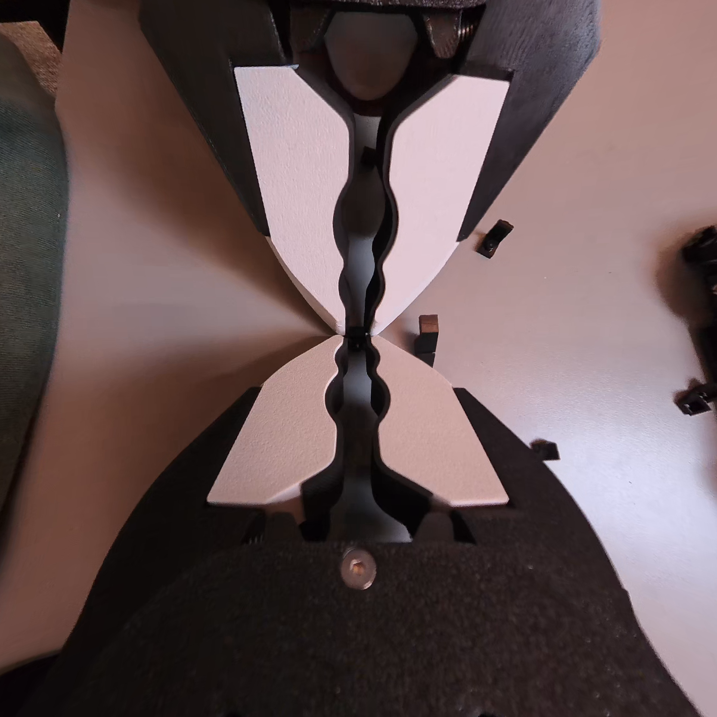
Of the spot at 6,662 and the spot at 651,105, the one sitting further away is the spot at 651,105.
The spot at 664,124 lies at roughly 16 centimetres from the camera.
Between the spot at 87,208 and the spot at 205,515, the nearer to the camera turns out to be the spot at 205,515.
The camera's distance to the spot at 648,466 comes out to 14 centimetres.
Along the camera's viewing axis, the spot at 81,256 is 15 centimetres out.
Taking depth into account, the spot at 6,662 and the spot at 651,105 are 41 centimetres apart.
